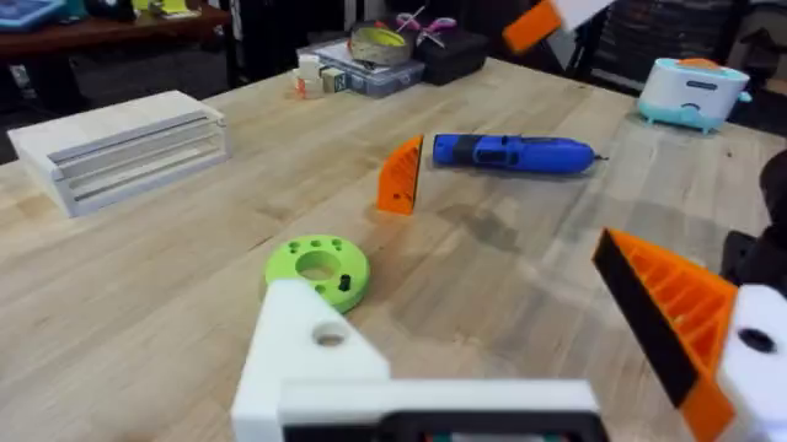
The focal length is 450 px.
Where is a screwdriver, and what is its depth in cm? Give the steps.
Position in the image: (513, 155)
Edge pixels: (433, 148), (601, 158)
Size in the image = √((601 − 433)² + (158 − 148)²) = 168 px
Physical size ≈ 21.9 cm
Distance from the camera = focal length × physical size ÷ size in the image = 450 × 21.9 ÷ 168 = 58.7 cm
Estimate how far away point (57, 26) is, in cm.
120.7
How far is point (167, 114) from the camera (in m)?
0.509
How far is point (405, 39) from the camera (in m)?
0.790
